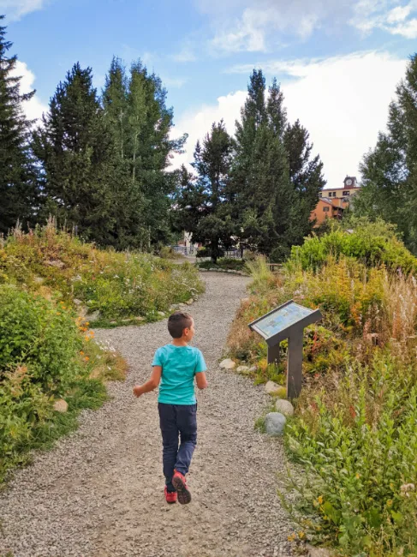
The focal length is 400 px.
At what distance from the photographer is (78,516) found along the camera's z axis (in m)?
2.80

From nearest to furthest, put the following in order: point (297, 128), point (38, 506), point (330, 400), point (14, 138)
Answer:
1. point (38, 506)
2. point (330, 400)
3. point (14, 138)
4. point (297, 128)

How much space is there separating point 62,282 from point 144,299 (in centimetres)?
205

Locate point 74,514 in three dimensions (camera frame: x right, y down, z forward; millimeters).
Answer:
(-954, 1685, 2822)

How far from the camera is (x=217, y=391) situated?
208 inches

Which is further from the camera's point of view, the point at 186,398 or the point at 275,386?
the point at 275,386

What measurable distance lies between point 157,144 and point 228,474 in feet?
91.9

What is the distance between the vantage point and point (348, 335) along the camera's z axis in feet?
19.2

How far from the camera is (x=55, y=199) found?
17000 millimetres

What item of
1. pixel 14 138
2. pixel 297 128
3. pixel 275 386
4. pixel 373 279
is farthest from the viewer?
pixel 297 128

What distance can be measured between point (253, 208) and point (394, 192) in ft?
53.0

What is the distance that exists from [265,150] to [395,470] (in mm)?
21983

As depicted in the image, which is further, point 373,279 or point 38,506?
point 373,279

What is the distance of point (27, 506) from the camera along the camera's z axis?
2902 mm

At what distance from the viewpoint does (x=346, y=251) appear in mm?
10562

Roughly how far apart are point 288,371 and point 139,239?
628 inches

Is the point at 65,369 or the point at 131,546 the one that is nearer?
the point at 131,546

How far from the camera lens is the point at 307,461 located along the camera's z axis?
245 cm

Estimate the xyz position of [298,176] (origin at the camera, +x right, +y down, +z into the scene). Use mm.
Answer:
(6863, -7810, 30156)

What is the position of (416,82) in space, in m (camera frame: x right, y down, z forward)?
(15.16, -14.25, 28.78)

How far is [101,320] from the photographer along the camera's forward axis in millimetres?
8867

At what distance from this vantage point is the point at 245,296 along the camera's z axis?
12.9 metres

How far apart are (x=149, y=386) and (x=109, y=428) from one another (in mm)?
1622
